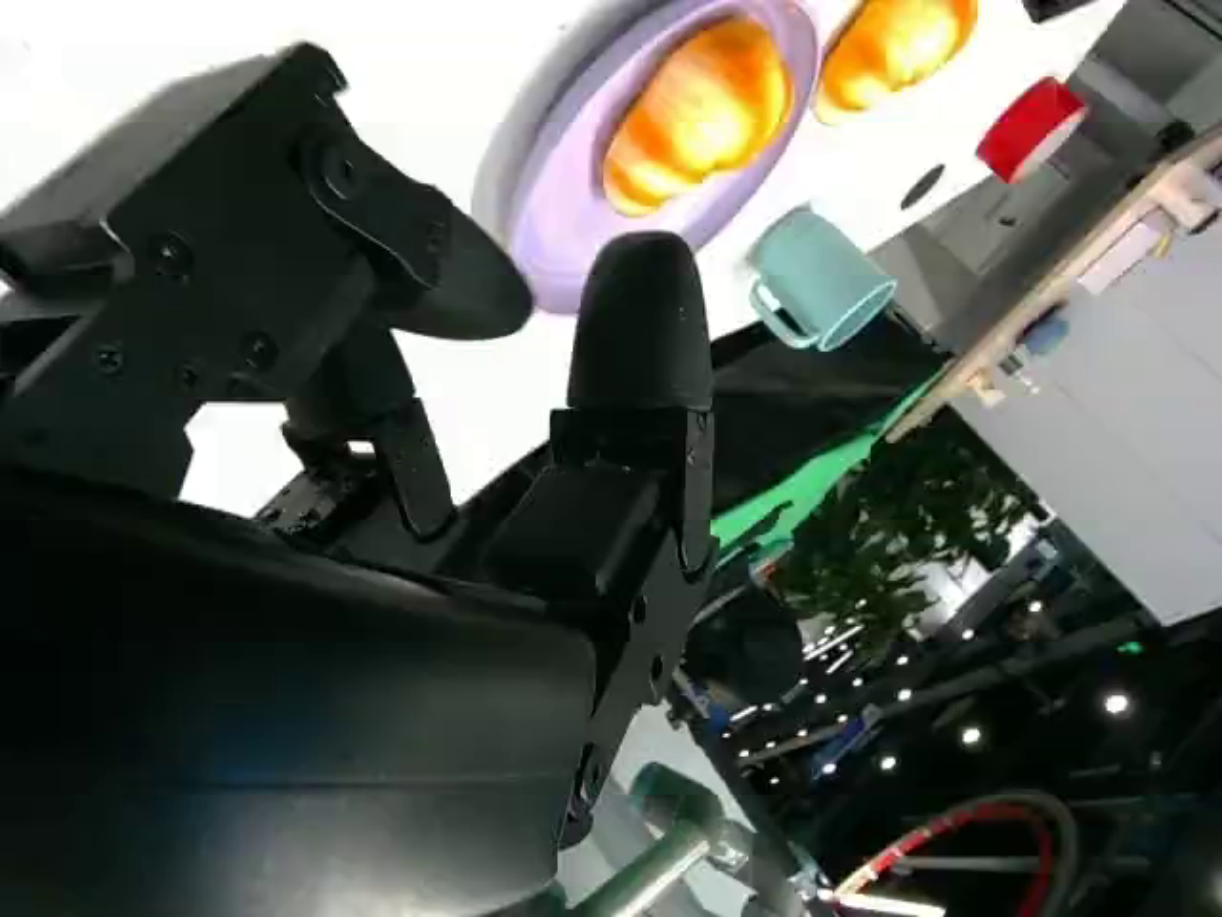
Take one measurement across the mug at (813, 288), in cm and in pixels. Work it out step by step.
True span ≈ 11.0 cm
Opposite edges: (759, 239), (859, 330)
Span in the image = √((859 - 759)² + (330 - 239)²) = 135 px
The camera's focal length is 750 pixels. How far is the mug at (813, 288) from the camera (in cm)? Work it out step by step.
Depth = focal length · true span / span in the image = 750 · 11.0 / 135 = 61.1 cm
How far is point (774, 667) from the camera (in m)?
3.56
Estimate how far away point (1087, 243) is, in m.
1.76
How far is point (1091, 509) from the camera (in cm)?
262.8
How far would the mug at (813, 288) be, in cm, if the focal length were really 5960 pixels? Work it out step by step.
Depth = focal length · true span / span in the image = 5960 · 11.0 / 135 = 485.6 cm
